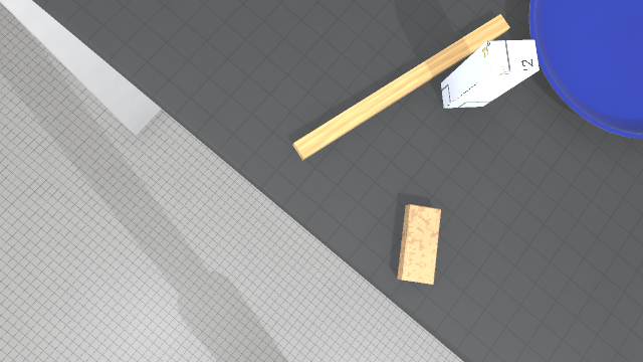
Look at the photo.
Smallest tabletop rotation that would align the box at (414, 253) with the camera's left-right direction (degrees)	82°
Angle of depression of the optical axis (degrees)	78°
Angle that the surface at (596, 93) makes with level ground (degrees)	0°
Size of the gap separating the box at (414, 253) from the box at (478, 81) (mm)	89 mm
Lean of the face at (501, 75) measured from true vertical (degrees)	1°
